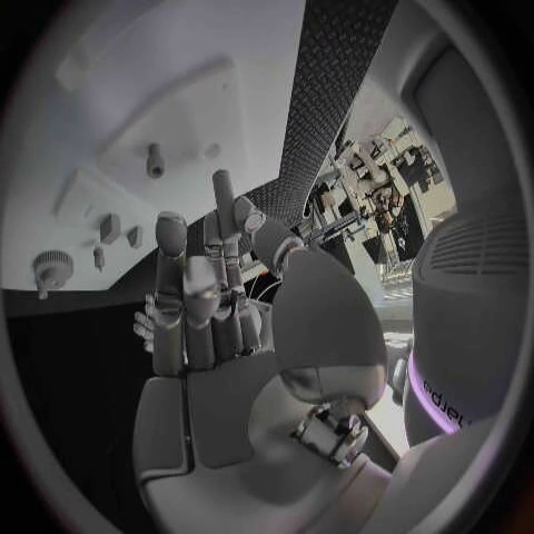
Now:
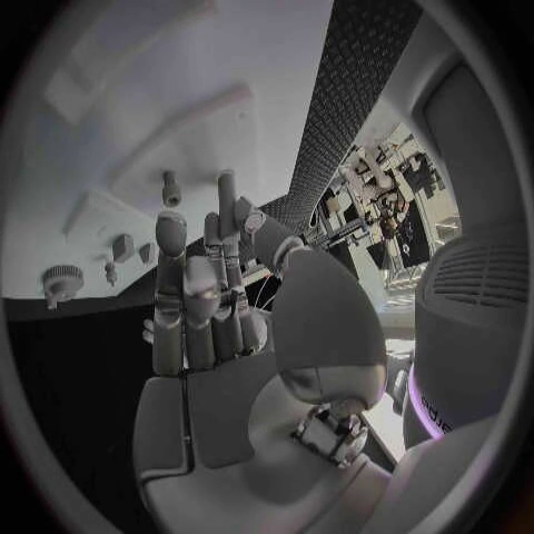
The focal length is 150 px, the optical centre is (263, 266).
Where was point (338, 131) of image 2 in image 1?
[326, 110]
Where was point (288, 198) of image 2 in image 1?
[279, 183]
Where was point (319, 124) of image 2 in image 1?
[306, 101]
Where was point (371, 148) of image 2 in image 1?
[365, 143]
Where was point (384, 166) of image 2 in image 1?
[378, 161]
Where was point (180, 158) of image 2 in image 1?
[166, 131]
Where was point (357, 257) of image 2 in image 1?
[353, 252]
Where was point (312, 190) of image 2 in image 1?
[303, 176]
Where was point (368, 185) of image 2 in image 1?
[363, 180]
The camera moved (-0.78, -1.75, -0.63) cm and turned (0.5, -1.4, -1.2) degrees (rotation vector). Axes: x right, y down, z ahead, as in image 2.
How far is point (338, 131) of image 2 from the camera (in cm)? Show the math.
Same point in image 1: (326, 110)
Lens distortion: too large to triangulate
Depth by eye ≈ 14.0 cm
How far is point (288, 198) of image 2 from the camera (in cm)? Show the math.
Same point in image 1: (279, 183)
Lens distortion: too large to triangulate
Depth by eye ≈ 25.6 cm
